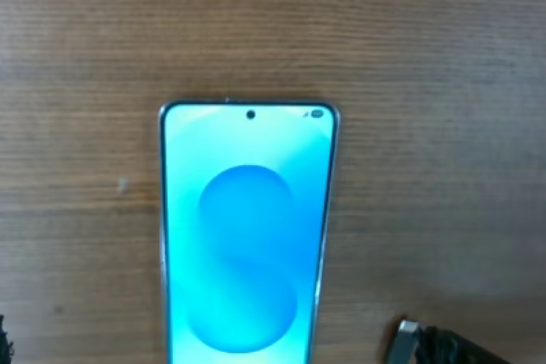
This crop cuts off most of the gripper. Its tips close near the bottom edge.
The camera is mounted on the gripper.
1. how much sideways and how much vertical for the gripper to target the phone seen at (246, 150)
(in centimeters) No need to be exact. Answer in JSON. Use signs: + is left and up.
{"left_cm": -1, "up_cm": 1}
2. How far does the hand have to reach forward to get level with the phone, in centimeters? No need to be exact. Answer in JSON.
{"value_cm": 10}
